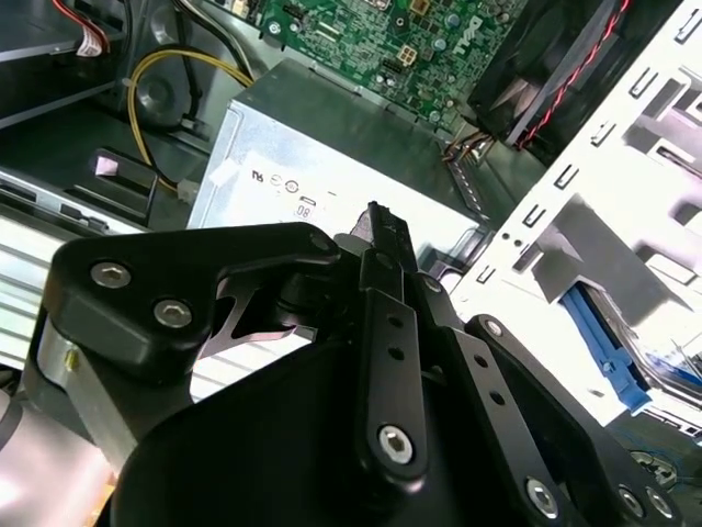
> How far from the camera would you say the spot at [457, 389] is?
8.5 centimeters
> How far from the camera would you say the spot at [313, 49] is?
30.7 centimeters
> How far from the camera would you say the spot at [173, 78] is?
32.9 centimeters
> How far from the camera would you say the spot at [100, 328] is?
6.9 centimeters
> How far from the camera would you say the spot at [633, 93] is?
17.0 centimeters
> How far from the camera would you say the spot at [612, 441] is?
8.7 centimeters
